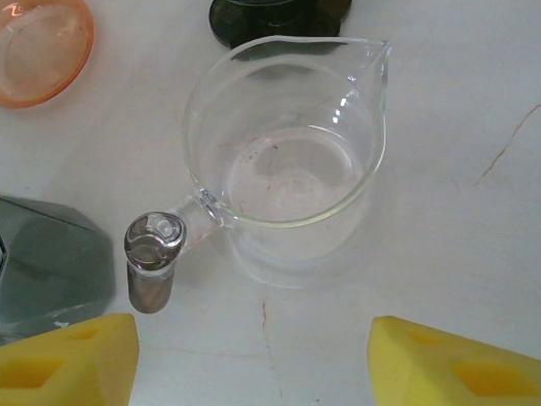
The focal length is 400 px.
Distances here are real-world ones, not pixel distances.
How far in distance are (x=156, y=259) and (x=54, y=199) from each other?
0.548 feet

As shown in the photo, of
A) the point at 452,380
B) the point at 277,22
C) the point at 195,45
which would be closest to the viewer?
the point at 452,380

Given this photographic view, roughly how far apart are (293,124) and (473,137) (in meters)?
0.110

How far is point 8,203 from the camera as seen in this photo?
0.186 meters

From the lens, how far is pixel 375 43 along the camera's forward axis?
0.268 m

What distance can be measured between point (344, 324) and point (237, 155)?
12.2cm

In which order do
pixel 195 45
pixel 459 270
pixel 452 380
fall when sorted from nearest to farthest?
pixel 452 380
pixel 459 270
pixel 195 45

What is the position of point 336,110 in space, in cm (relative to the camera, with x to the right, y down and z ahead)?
(4.2, -6.0, 26.2)

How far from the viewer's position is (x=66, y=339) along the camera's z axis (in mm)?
76

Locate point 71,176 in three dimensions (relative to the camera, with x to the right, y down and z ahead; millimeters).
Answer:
(-140, -19, 274)

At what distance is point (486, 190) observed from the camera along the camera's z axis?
24.1cm

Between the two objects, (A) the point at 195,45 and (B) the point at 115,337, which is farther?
(A) the point at 195,45

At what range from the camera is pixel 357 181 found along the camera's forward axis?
0.251m

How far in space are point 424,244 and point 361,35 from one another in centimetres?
14.3

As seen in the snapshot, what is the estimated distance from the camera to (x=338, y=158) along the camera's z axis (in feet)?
0.836

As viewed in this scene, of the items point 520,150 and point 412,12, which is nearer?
point 520,150

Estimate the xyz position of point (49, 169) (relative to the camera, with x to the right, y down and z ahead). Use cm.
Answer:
(-15.7, -2.4, 27.7)

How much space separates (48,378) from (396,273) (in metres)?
0.203

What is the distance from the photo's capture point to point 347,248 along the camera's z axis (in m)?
0.243

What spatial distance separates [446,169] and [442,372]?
0.200 metres

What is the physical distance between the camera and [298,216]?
250 mm

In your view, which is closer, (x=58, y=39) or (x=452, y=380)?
(x=452, y=380)

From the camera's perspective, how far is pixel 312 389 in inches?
9.04
